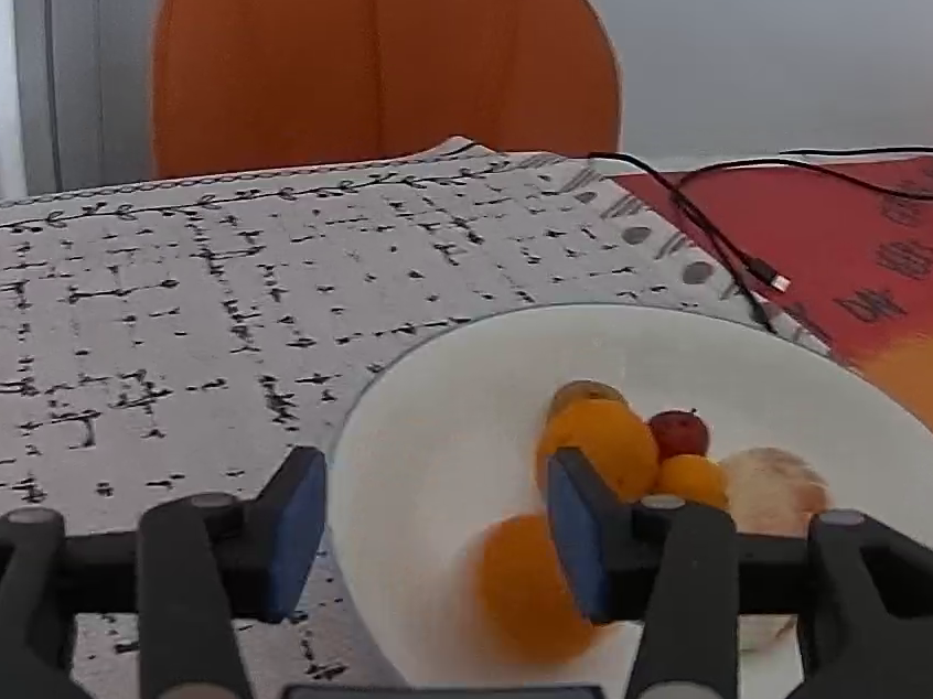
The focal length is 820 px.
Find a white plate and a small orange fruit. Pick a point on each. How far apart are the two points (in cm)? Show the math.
White plate: pixel (433, 458), depth ≈ 24.2 cm
Small orange fruit: pixel (617, 442), depth ≈ 23.2 cm
Offset across the image ≈ 5.4 cm
Depth offset = 24.2 - 23.2 = 1.0 cm
Straight-line distance = sqrt(offset across the image^2 + depth offset^2) = sqrt(5.4^2 + 1.0^2) = 5.5 cm
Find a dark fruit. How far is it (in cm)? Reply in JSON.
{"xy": [678, 432], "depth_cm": 26.0}
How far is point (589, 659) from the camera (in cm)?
20.0
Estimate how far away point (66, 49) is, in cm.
144.5
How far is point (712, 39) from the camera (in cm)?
104.4
